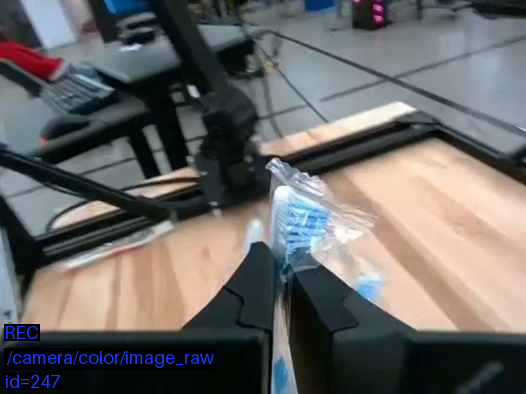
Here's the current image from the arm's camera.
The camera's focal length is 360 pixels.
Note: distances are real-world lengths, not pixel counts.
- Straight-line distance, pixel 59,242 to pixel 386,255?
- 20.4 in
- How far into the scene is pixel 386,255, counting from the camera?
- 17.7 in
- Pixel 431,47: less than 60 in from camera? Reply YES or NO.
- NO
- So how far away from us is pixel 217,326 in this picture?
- 2.3 in
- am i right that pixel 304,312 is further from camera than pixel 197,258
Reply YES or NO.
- NO
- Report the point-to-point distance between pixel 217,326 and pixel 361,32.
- 206.8 in
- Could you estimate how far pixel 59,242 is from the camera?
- 22.8 in
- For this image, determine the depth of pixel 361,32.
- 183.6 in
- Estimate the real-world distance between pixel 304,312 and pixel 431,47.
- 167.1 in
